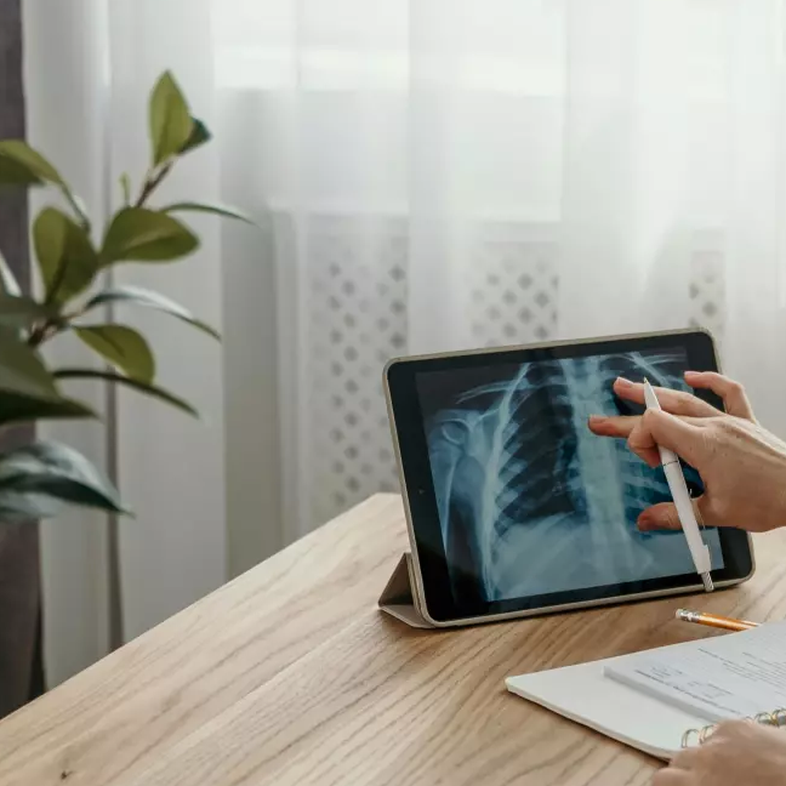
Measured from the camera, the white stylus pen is 1.98 m away.
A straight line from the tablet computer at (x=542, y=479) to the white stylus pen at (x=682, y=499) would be 0.10 m long.
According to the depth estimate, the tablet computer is 1.96 m from the camera.
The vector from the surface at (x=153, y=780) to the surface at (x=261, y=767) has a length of 0.06 m.
